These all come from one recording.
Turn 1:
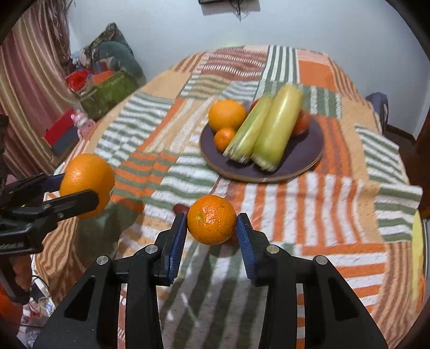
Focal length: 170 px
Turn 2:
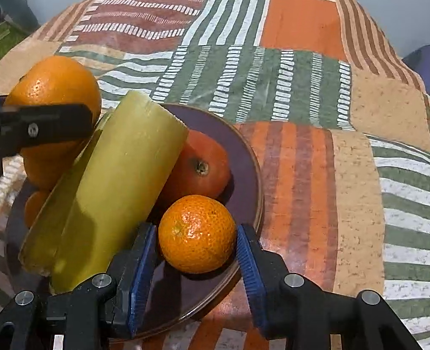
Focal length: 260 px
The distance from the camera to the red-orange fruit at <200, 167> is 137 millimetres.
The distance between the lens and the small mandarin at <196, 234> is 109 millimetres.
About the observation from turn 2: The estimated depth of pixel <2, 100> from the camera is 119 millimetres.
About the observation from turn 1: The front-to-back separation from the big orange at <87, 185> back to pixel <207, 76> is 283 millimetres.
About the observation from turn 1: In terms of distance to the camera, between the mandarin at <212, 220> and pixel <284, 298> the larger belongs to the mandarin at <212, 220>.
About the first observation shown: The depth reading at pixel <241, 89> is 369 millimetres.
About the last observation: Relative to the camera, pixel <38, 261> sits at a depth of 118 millimetres.
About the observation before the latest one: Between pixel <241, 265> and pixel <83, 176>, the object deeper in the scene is pixel <241, 265>.
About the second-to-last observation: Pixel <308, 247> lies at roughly 126 millimetres from the camera.
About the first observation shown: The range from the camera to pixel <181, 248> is 89 millimetres.
